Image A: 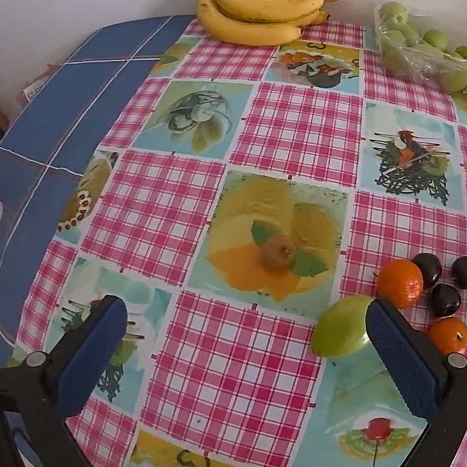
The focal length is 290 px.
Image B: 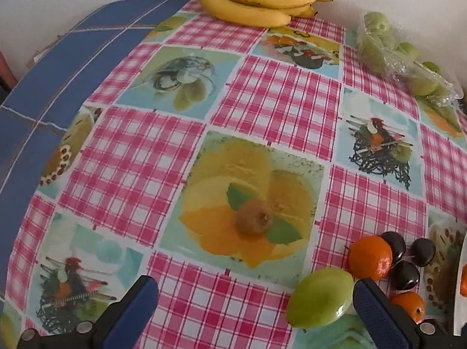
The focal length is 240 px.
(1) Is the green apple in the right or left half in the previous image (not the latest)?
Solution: right
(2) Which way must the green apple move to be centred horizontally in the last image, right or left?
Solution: left
